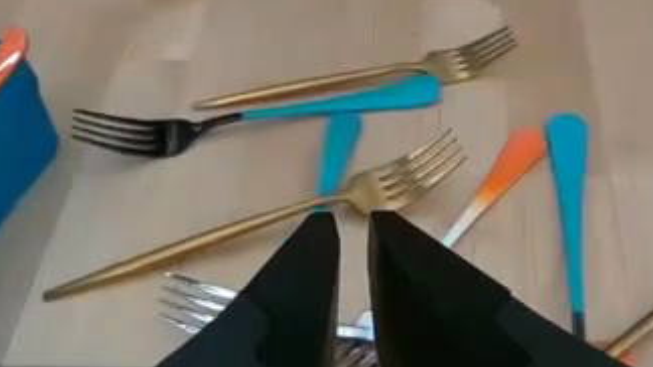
If a rail moved the gripper sideways until it reached the blue handle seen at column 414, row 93, would it carry the gripper left or right in the camera image?
Right.
In the camera's view, would moving the gripper a little to the right bring it sideways nearer to the blue handle?
Yes.
